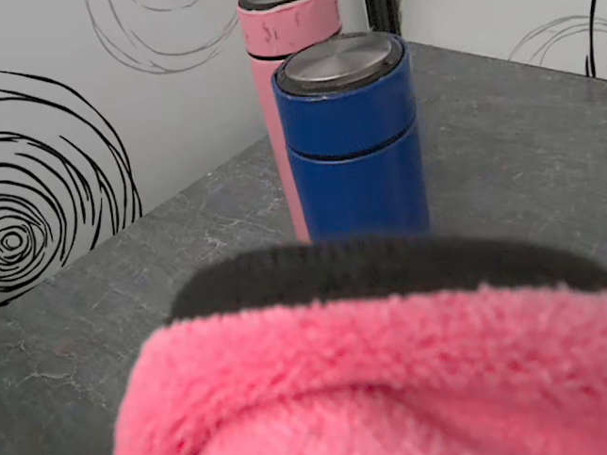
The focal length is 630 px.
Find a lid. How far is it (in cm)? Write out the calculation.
Position in the image: (348, 61)
Endpoints: (278, 85), (400, 44)
Span in pixels = sqrt((400 - 278)**2 + (85 - 44)**2) = 129 px
Physical span ~ 5.7 cm
Distance from the camera = focal length * physical span / span in pixels = 630 * 5.7 / 129 = 27.8 cm
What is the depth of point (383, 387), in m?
0.062
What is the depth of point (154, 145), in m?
0.729
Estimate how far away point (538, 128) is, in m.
0.599
